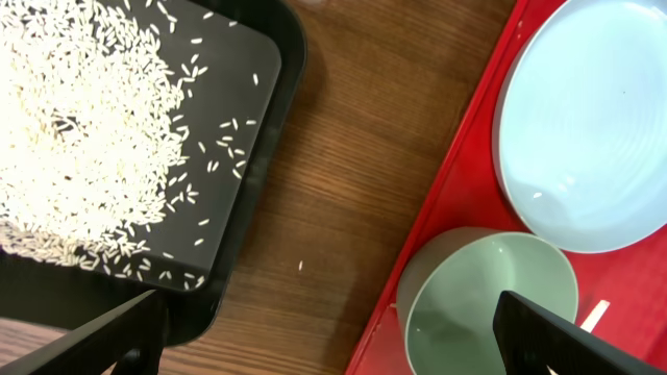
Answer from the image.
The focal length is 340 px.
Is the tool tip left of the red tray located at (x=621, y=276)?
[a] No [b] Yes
b
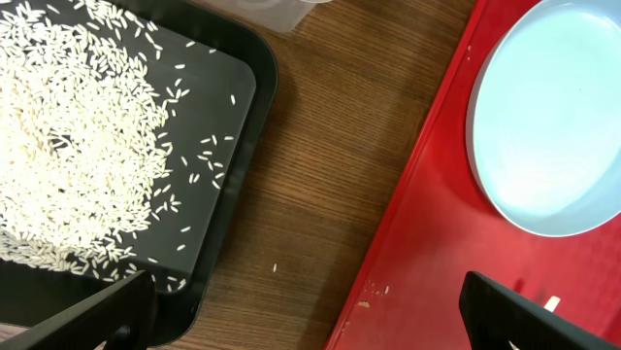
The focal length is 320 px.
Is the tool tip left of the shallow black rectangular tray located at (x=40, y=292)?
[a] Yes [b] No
b
